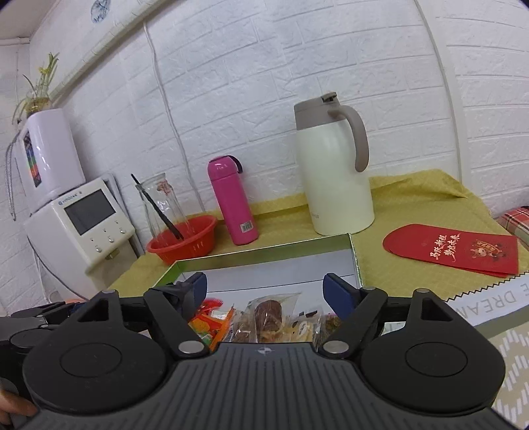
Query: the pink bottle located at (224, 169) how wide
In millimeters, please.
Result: 61
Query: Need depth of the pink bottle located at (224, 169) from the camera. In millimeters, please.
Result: 500
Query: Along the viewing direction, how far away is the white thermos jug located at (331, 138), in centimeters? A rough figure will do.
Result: 39
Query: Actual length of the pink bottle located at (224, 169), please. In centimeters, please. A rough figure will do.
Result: 20
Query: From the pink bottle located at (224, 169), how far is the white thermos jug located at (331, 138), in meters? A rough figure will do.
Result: 0.23
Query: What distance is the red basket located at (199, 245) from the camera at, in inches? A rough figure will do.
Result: 20
